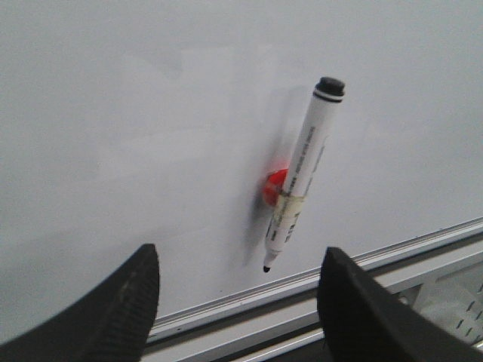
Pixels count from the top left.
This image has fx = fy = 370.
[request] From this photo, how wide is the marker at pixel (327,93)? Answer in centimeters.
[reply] 1.4
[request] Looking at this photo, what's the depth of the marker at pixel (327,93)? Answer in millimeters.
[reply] 188
